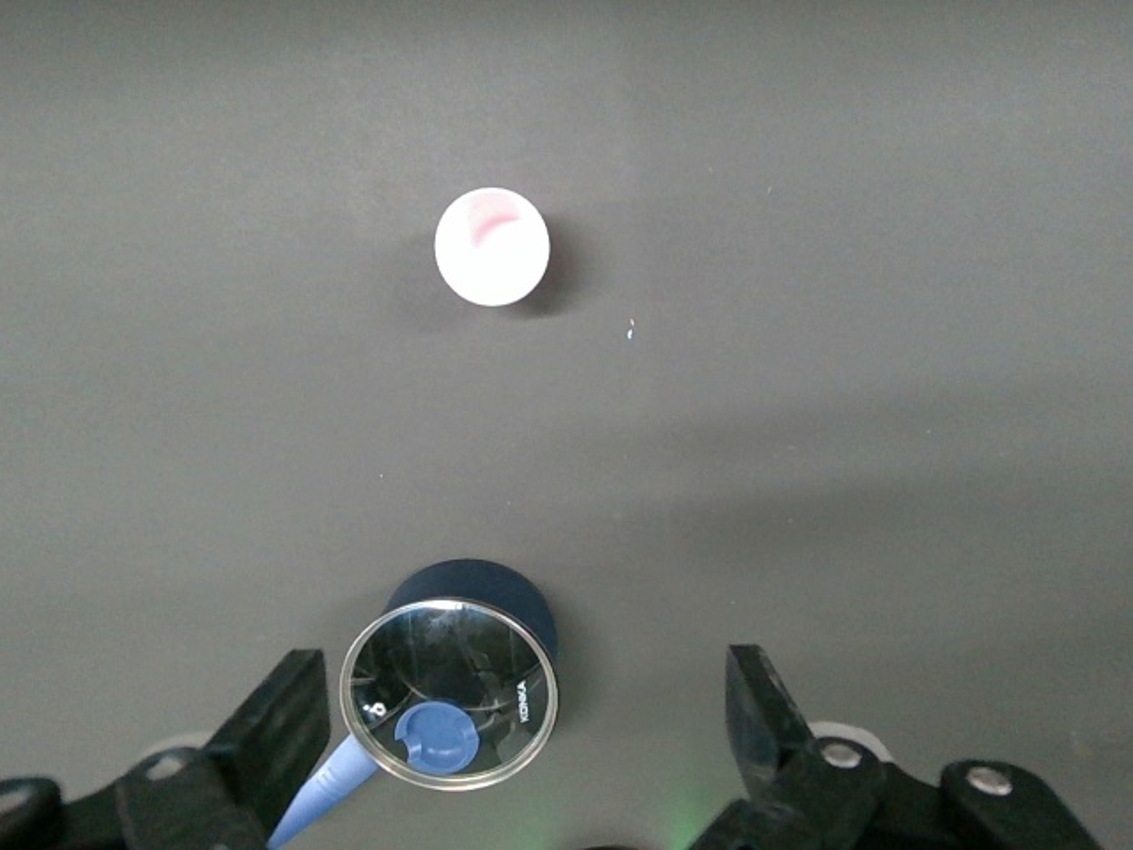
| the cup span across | 0.076 m |
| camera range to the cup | 0.469 m |
